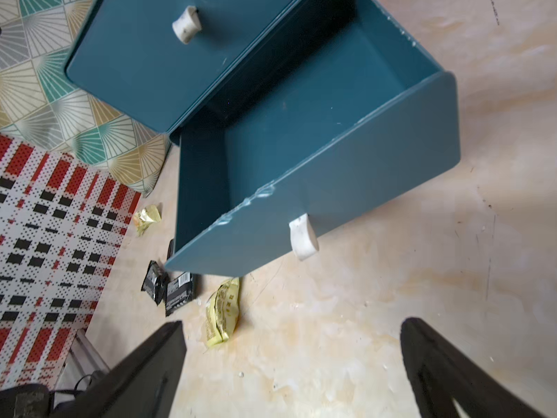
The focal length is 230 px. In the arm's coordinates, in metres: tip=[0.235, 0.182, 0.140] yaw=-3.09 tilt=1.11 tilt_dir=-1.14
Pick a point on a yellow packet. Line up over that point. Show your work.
Yellow packet: at (223, 301)
Spot straight below the gripper: (388, 345)
Error right in the picture ≈ -0.179 m
Error up in the picture ≈ 0.042 m
Picture right, in the arm's axes = (cos(yaw), sin(yaw)) = (cos(-3.09), sin(-3.09)) = (-0.999, -0.052)
Picture up, in the arm's axes = (-sin(yaw), cos(yaw)) = (0.052, -0.999)
Move = error right · picture right + error up · picture up = -0.179 · (-0.999, -0.052) + 0.042 · (0.052, -0.999) = (0.181, -0.033) m
New position = tip + move = (0.235, 0.182) + (0.181, -0.033) = (0.416, 0.149) m
Length of the move = √(0.181² + (-0.033)²) = 0.184 m
Already lined up (within 0.02 m)? 0.184 ≥ 0.02, so no
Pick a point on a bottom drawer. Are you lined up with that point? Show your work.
Bottom drawer: at (346, 132)
Spot straight below the gripper: (388, 345)
Error right in the picture ≈ 0.041 m (measured parallel to the ground, though from here the point appears left of the landing spot)
Error up in the picture ≈ 0.070 m
Picture right, in the arm's axes = (cos(yaw), sin(yaw)) = (cos(-3.09), sin(-3.09)) = (-0.999, -0.052)
Picture up, in the arm's axes = (-sin(yaw), cos(yaw)) = (0.052, -0.999)
Move = error right · picture right + error up · picture up = 0.041 · (-0.999, -0.052) + 0.070 · (0.052, -0.999) = (-0.037, -0.072) m
New position = tip + move = (0.235, 0.182) + (-0.037, -0.072) = (0.198, 0.110) m
Length of the move = √((-0.037)² + (-0.072)²) = 0.081 m
Lined up (within 0.02 m)? 0.081 ≥ 0.02, so no
